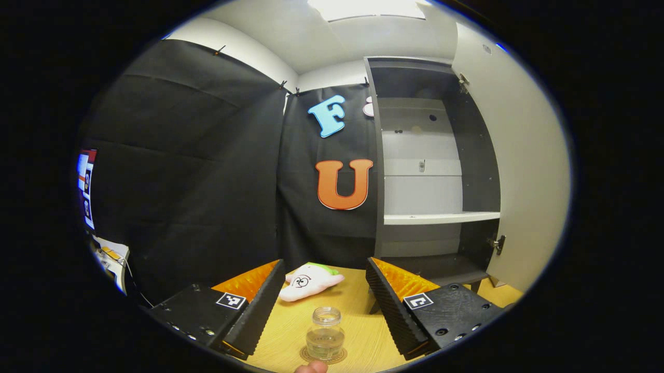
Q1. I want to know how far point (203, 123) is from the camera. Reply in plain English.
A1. The camera is 546 mm from point (203, 123).

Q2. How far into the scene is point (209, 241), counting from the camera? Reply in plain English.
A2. It's about 575 mm away.

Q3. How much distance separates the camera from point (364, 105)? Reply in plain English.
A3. 935 mm from the camera.

